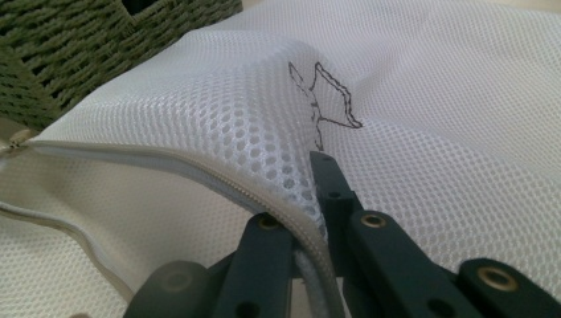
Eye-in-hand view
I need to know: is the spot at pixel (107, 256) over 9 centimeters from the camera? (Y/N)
Y

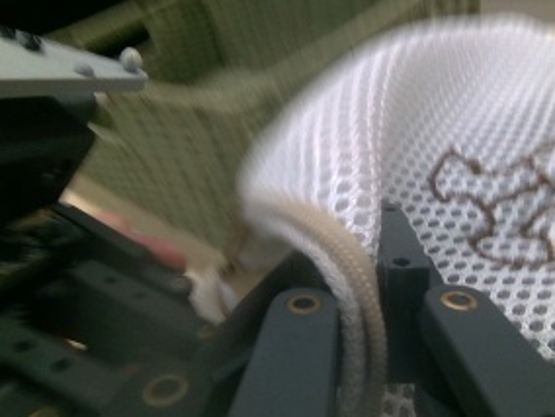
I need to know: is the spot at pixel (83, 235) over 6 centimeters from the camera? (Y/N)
Y

